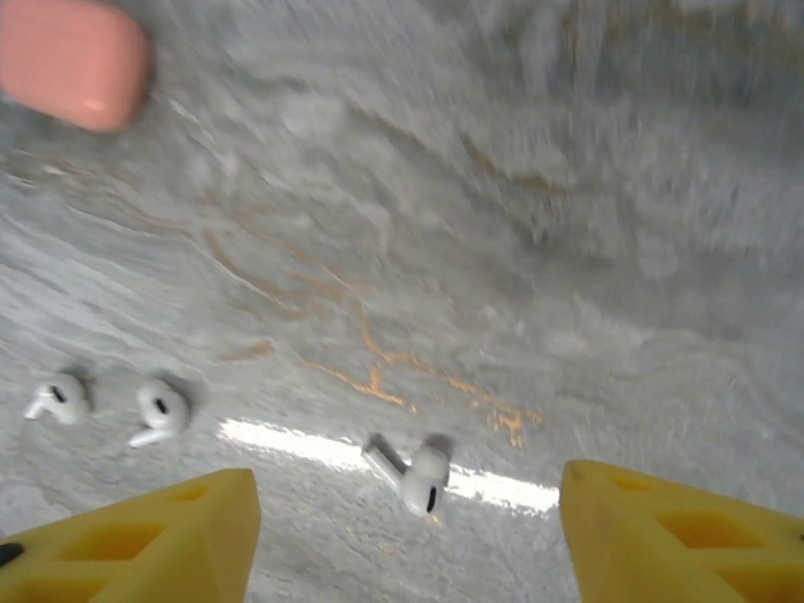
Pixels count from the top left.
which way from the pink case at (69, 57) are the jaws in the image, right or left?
Right
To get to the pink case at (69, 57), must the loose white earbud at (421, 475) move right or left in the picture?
Left
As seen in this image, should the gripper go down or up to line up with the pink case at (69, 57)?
Up
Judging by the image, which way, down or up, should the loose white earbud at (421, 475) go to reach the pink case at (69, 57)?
Up
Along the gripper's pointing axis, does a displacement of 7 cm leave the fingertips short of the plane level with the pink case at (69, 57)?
Yes
